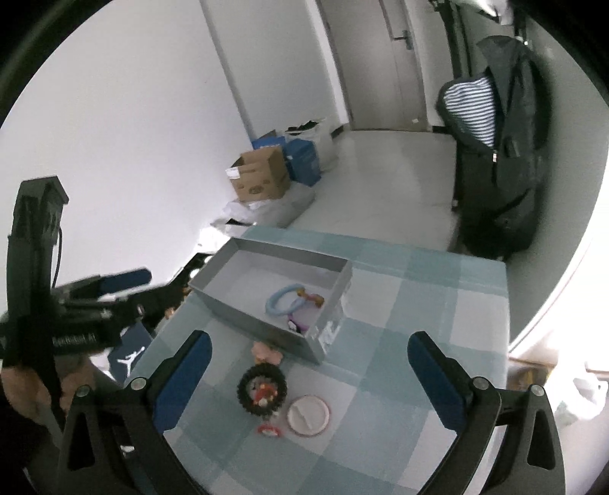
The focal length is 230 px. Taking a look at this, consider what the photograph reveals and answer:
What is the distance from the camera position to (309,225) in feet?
3.716

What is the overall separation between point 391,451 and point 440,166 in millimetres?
1604

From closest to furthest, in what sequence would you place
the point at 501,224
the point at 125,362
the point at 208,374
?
the point at 208,374, the point at 501,224, the point at 125,362

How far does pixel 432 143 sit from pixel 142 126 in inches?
80.42

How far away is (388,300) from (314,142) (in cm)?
135.9

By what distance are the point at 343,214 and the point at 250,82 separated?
1039mm

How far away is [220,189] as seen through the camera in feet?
3.750

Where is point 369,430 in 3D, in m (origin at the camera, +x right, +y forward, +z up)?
(0.052, 0.163, -0.145)

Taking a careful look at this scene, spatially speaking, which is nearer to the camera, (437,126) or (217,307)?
(217,307)

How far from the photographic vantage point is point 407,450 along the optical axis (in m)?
0.140

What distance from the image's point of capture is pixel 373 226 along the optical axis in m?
1.015

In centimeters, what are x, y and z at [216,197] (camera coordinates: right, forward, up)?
(-49.4, 113.5, 35.6)

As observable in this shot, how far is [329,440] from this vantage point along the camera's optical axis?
0.165m

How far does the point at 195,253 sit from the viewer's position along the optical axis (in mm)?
1094

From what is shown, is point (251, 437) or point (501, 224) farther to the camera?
point (501, 224)

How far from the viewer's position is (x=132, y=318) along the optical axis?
4.31 inches

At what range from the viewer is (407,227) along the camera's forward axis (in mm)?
960

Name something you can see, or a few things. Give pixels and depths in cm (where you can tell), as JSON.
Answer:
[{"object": "black spiky bracelet", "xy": [262, 388]}, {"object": "pink bangle", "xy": [304, 318]}, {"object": "grey open box", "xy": [251, 316], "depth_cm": 21.3}, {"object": "cardboard box", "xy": [263, 176], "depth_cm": 106.4}, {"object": "small red charm", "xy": [269, 429], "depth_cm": 17.0}, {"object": "light blue bangle", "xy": [279, 300]}]
